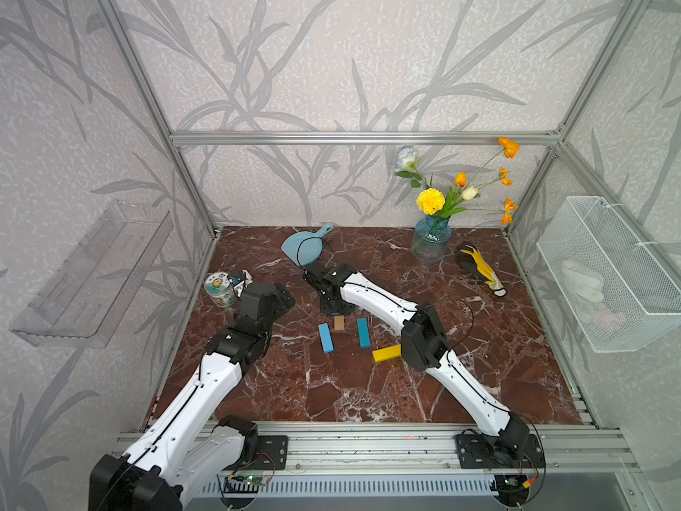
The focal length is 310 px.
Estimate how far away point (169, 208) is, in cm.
100.6
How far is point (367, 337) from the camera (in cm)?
93.9
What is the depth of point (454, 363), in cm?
66.8
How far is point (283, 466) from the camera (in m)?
0.729
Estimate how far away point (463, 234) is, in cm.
122.2
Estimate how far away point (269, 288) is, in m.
0.624
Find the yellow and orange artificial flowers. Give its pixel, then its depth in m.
(432, 200), 0.890 m
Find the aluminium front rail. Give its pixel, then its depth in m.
(372, 449), 0.767 m
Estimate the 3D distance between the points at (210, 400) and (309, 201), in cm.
82.5
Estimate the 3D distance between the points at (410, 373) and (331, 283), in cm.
37.0
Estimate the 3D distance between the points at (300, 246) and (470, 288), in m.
0.601
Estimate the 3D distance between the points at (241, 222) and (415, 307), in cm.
85.7
